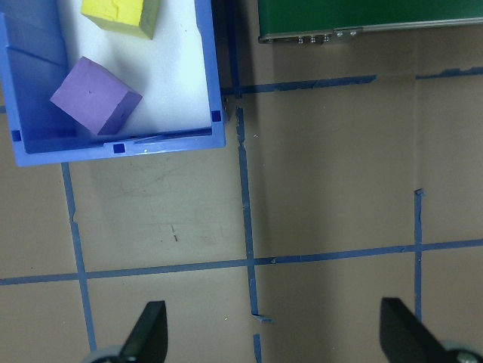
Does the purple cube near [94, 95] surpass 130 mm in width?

no

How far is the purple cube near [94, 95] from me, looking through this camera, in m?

0.366 m

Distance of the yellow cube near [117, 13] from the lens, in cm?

35.9 cm

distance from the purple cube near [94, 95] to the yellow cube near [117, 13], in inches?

3.4 in

